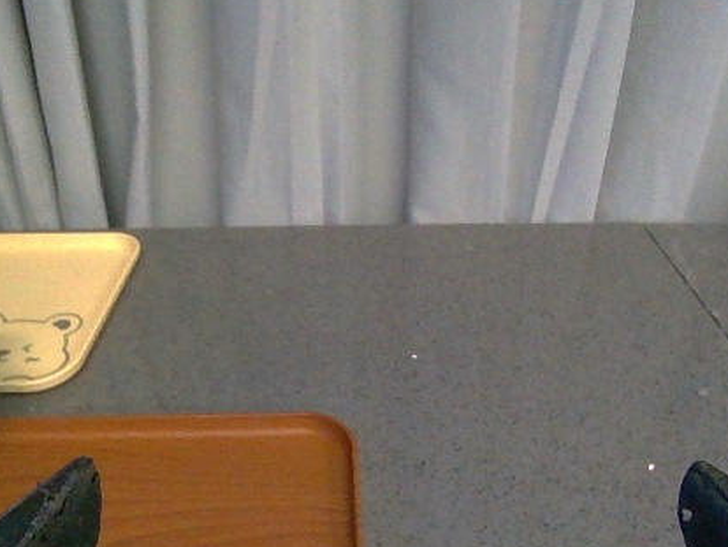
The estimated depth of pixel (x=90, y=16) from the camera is 0.60 m.
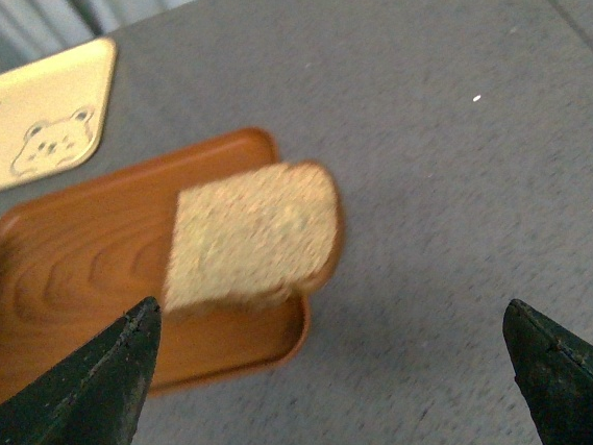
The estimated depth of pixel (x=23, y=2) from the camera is 0.54 m.
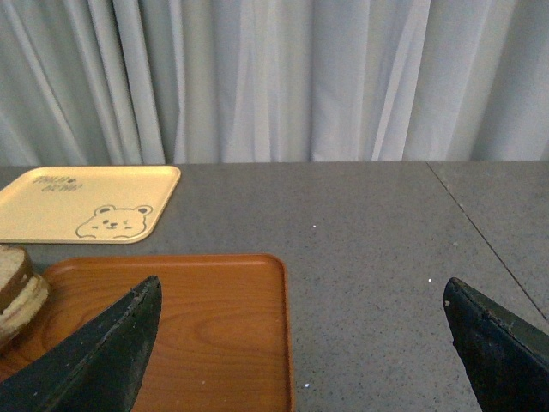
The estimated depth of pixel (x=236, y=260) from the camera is 0.45 m.
